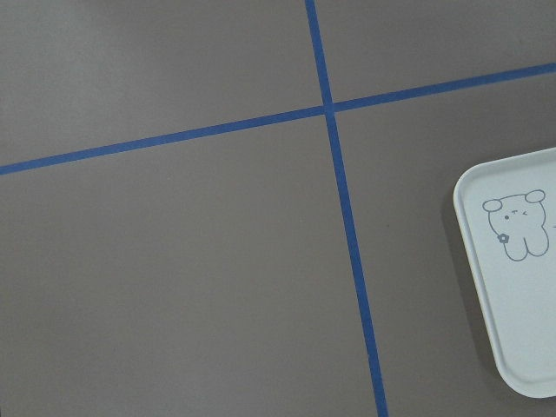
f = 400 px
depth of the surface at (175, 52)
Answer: About 17.8 inches.
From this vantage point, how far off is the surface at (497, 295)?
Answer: About 15.2 inches from the camera.
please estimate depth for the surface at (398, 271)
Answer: That's 15.7 inches.
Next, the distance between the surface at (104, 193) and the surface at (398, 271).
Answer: roughly 12.6 inches
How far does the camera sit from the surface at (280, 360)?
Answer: Around 15.8 inches.
